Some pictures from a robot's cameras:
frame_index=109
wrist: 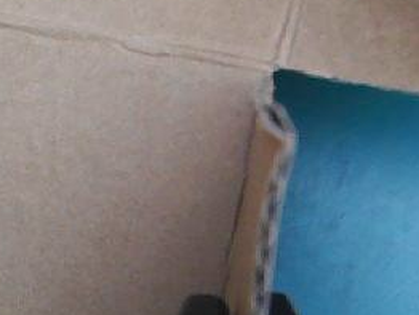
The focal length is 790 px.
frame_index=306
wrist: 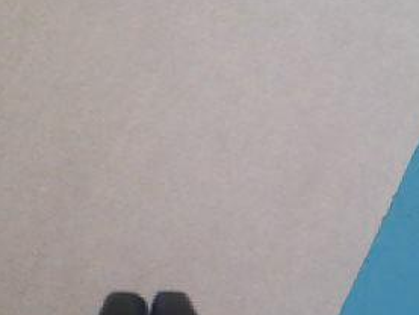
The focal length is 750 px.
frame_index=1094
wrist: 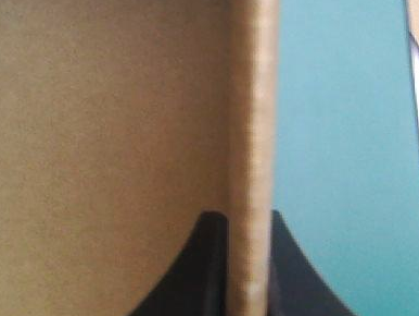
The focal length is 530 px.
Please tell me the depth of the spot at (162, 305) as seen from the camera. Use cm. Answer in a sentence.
The z-distance from the camera to the spot at (162, 305) is 8.4 cm.
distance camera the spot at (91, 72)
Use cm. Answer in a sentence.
In camera coordinates, the spot at (91, 72) has a depth of 17.1 cm.
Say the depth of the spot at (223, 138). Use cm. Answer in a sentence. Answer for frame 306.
From where the picture was taken, the spot at (223, 138) is about 28.0 cm away.
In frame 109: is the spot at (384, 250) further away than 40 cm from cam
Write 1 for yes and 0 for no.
0
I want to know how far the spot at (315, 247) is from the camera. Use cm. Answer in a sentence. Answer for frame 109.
By my estimate, the spot at (315, 247) is 23.8 cm from the camera.
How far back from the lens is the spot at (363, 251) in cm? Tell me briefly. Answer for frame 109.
The camera depth at the spot at (363, 251) is 23.7 cm.
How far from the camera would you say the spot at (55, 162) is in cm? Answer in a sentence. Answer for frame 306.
Looking through the camera, the spot at (55, 162) is about 26.6 cm away.
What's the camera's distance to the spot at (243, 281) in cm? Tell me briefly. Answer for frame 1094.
The spot at (243, 281) is at a depth of 8.3 cm.
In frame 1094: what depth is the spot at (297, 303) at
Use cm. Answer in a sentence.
From where the picture was taken, the spot at (297, 303) is about 8.4 cm away.
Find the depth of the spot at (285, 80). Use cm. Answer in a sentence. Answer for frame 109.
Relative to the camera, the spot at (285, 80) sits at a depth of 24.2 cm.
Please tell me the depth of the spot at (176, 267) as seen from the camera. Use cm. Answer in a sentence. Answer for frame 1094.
The distance from the camera to the spot at (176, 267) is 9.5 cm.
